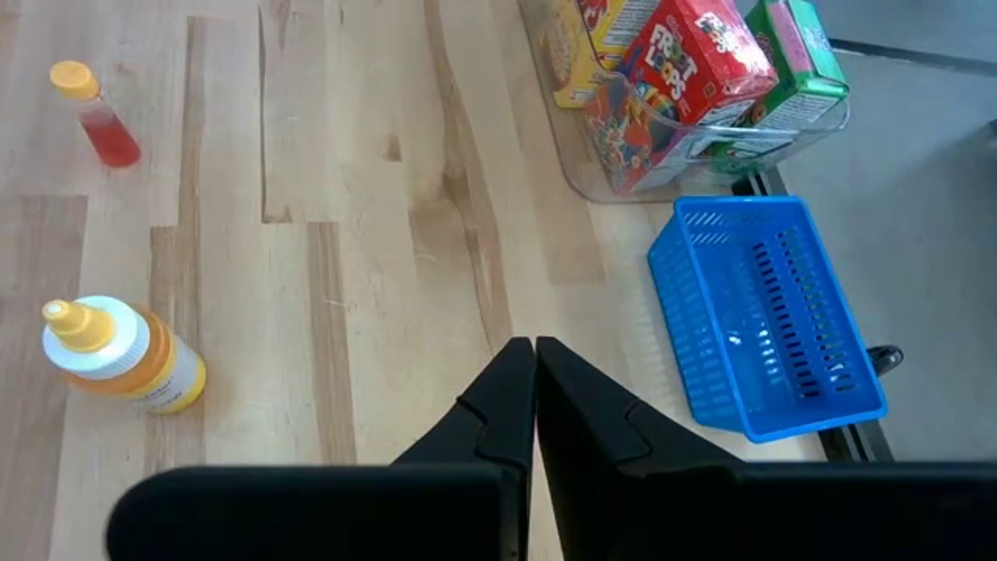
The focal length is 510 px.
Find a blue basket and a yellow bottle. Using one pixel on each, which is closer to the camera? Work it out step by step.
Blue basket: at (781, 382), depth ≈ 36.3 cm
Yellow bottle: at (122, 356), depth ≈ 17.6 cm
Comparison: 17.6 < 36.3
Answer: yellow bottle
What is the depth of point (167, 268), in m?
0.276
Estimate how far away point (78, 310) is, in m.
0.160
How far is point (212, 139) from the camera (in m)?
0.310
